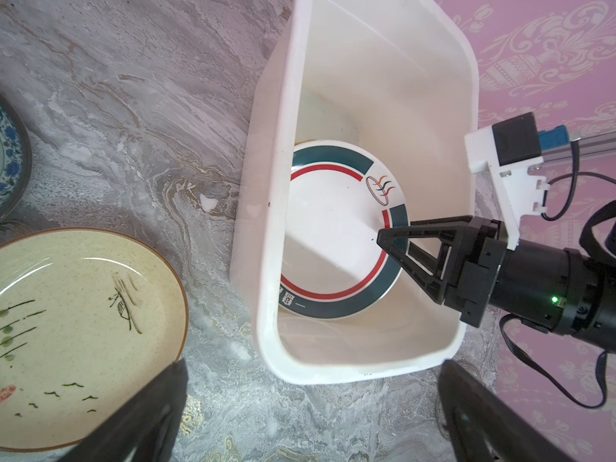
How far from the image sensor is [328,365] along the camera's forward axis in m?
0.186

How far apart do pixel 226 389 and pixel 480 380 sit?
580 millimetres

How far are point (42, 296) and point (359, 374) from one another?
11.37 inches

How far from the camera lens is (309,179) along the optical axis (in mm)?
279

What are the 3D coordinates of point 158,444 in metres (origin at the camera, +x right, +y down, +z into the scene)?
(-0.046, 0.062, 0.082)

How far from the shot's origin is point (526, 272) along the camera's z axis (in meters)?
0.186

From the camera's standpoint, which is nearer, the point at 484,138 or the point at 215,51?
the point at 484,138

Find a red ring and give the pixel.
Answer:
(329, 297)

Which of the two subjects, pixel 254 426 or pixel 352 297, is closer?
pixel 352 297

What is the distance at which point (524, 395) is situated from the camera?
2.052 feet

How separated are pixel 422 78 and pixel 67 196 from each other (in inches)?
16.13

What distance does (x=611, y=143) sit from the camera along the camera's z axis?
1.849ft

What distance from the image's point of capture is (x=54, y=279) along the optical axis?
24.6cm

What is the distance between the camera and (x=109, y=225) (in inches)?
10.77

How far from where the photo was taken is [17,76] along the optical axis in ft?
0.794

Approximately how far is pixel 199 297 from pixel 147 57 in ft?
0.856

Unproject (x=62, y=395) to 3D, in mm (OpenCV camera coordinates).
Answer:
(-227, 143, 247)

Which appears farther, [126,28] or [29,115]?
[126,28]
